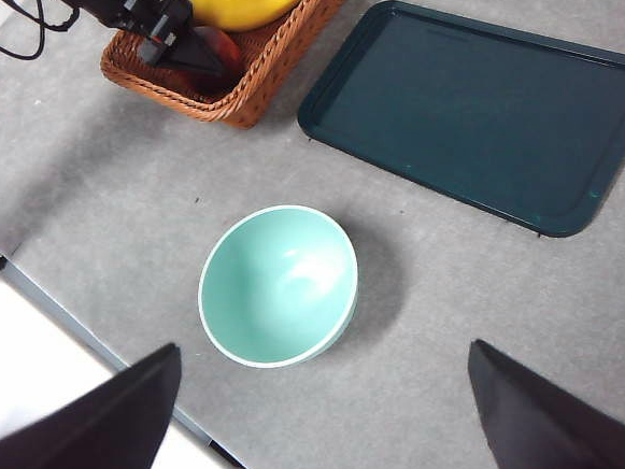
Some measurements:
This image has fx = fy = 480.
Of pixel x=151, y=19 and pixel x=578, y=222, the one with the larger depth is pixel x=151, y=19.
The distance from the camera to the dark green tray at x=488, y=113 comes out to 399 mm.
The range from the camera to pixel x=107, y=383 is 100 mm.
